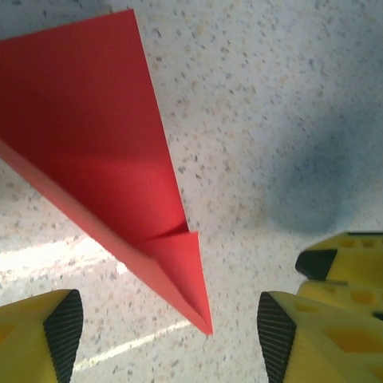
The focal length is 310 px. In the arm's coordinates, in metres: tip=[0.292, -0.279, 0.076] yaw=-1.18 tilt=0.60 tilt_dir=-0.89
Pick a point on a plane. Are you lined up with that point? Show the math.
Plane: pixel (93, 151)
Going straight down, the gripper lands at: (94, 230)
Error right in the image ≈ 0.003 m
Error up in the image ≈ 0.037 m
Image right, in the arm's axes = (cos(yaw), sin(yaw)) = (cos(-1.18), sin(-1.18)) = (0.381, -0.925)
Image up, in the arm's axes = (-sin(yaw), cos(yaw)) = (0.925, 0.381)
Move = error right × image right + error up × image up = 0.003 × (0.381, -0.925) + 0.037 × (0.925, 0.381) = (0.035, 0.011) m
Goal = tip + move = (0.292, -0.279) + (0.035, 0.011) = (0.327, -0.268) m
Distance to move = √(0.035² + 0.011²) = 0.037 m
Lined up (within 0.02 m)? 0.037 ≥ 0.02, so no
